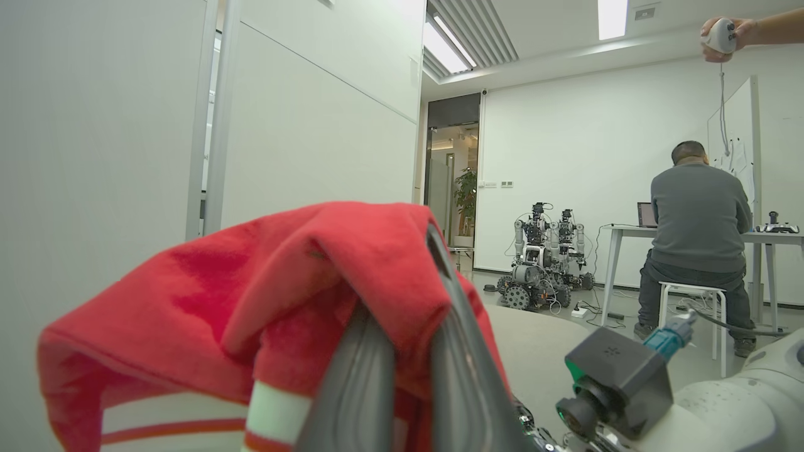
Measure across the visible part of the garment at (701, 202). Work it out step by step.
Physical size ≈ 61.9 cm
Opposite edges: (701, 162), (701, 270)
Size in pixels = 270 - 162 = 108 px
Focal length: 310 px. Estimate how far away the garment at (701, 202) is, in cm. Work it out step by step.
Distance = focal length × physical size / size in pixels = 310 × 61.9 / 108 = 177.7 cm
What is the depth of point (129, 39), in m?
0.610
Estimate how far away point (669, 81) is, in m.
3.144
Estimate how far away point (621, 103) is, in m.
3.363
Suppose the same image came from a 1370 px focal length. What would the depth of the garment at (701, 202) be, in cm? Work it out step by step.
Distance = focal length × physical size / size in pixels = 1370 × 61.9 / 108 = 785.2 cm
